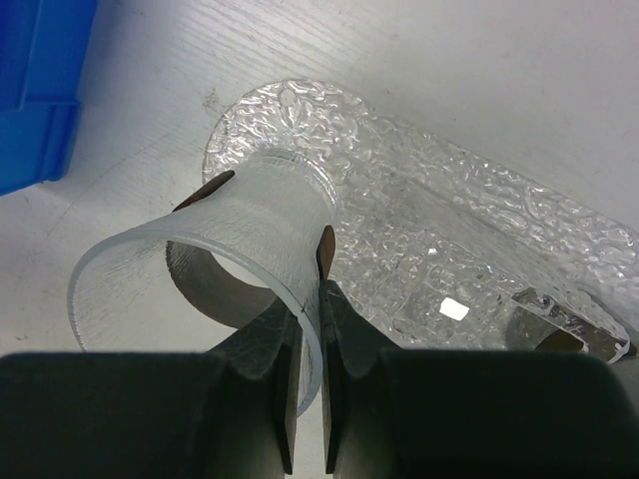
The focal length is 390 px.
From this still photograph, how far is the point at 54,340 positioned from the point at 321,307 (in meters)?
0.274

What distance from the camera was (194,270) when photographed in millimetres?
171

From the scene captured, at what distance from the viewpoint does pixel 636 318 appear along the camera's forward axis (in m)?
0.246

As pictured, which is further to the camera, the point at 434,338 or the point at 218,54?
the point at 434,338

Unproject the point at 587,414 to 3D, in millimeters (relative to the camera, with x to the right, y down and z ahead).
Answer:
(21, 14, 30)

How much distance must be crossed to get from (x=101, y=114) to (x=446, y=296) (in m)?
0.238

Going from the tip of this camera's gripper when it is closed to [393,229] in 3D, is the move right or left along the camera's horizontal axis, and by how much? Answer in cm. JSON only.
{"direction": "right", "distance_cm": 4.9}

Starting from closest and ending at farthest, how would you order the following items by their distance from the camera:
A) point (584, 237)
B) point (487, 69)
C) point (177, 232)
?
point (177, 232) < point (487, 69) < point (584, 237)

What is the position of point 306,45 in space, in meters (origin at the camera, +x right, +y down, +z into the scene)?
(-0.006, -0.101, 0.205)

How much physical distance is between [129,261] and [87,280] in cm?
1.5

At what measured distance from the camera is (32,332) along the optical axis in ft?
0.959

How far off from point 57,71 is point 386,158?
17.8 centimetres

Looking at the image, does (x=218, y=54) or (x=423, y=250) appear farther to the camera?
(x=423, y=250)

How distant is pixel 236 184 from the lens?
6.09 inches

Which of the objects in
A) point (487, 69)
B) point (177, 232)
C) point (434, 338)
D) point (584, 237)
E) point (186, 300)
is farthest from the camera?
point (434, 338)

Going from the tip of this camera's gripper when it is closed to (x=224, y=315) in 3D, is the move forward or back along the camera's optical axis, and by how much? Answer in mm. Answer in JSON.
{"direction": "forward", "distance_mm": 22}

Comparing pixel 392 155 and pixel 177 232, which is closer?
pixel 177 232

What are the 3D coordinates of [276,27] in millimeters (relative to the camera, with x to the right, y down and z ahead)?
(-22, -110, 204)

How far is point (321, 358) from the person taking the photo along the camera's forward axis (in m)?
0.117

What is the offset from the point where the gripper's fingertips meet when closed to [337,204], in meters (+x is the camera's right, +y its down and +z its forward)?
(0.015, -0.039, 0.085)

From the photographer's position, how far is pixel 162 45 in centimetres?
21.1

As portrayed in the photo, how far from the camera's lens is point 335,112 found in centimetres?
21.6

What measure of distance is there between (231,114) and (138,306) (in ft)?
0.409

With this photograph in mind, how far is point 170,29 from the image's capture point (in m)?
0.208

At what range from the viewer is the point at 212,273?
0.182 meters

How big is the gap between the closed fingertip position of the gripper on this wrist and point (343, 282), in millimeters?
107

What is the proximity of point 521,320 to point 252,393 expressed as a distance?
25.2cm
